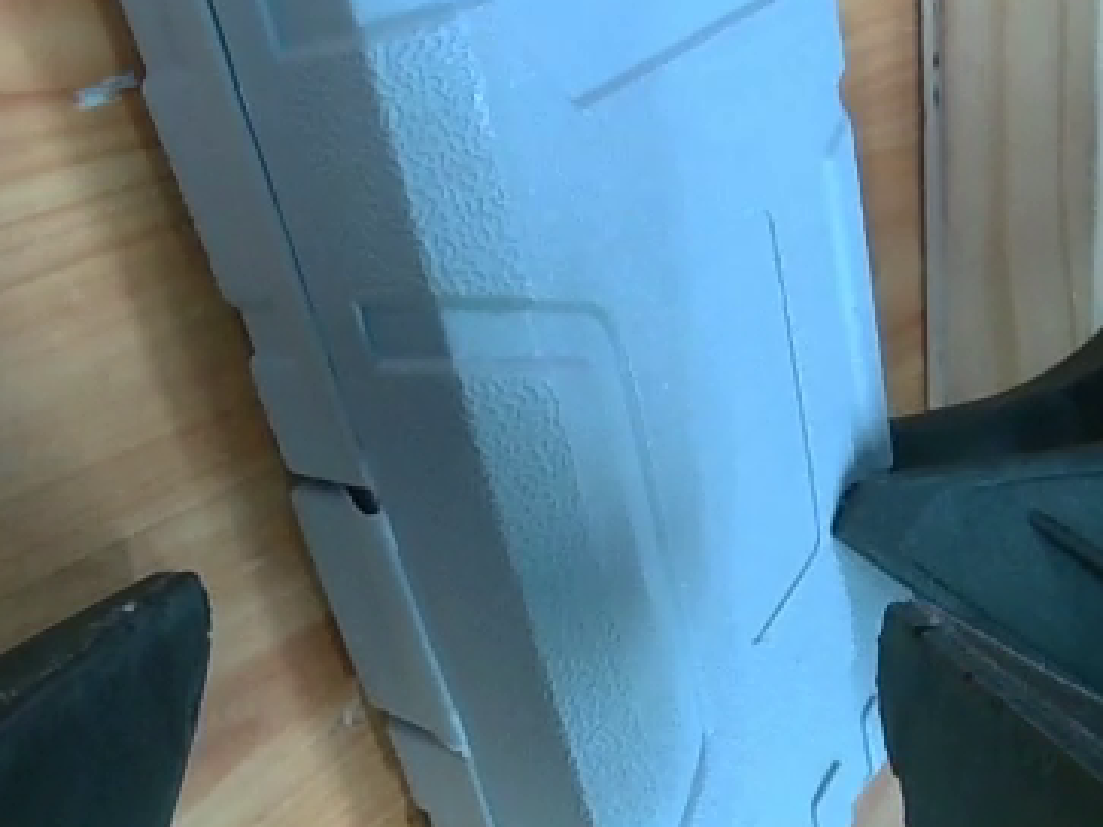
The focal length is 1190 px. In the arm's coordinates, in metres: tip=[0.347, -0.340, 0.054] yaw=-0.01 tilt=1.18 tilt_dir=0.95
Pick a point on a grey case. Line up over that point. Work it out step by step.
Grey case: at (484, 19)
Going straight down, the gripper lands at: (507, 608)
Error right in the picture ~ -0.022 m
Error up in the picture ~ 0.067 m
Picture right, in the arm's axes = (cos(yaw), sin(yaw)) = (cos(-0.01), sin(-0.01)) = (1.000, -0.010)
Picture up, in the arm's axes = (-sin(yaw), cos(yaw)) = (0.010, 1.000)
Move = error right * picture right + error up * picture up = -0.022 * (1.000, -0.010) + 0.067 * (0.010, 1.000) = (-0.021, 0.067) m
New position = tip + move = (0.347, -0.340) + (-0.021, 0.067) = (0.326, -0.273) m
Distance to move = sqrt((-0.021)**2 + 0.067**2) = 0.070 m
Lined up to begin with (within 0.02 m)? 0.070 >= 0.02, so no
